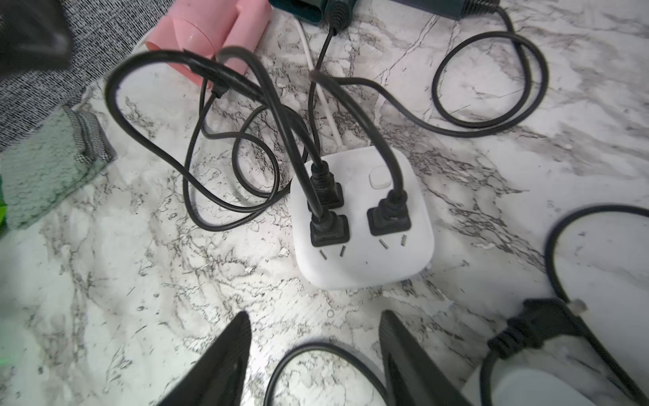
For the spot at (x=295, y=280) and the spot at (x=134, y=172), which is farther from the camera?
spot at (x=134, y=172)
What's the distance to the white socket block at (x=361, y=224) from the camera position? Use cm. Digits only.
16.3
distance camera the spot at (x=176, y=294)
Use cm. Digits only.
20.1
